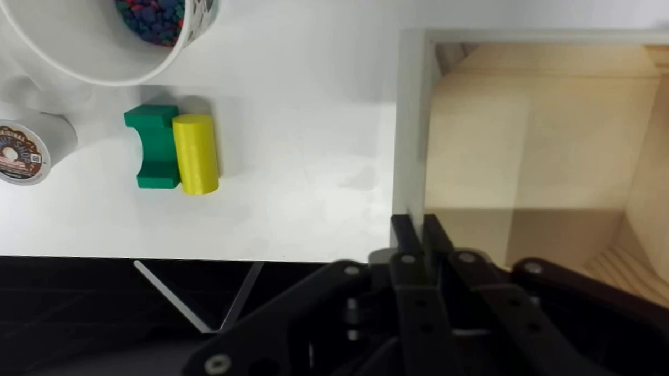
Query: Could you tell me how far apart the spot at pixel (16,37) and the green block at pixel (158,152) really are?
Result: 11 centimeters
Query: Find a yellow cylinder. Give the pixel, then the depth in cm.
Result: (196,154), 31 centimeters
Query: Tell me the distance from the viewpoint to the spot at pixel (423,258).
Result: 13 centimeters
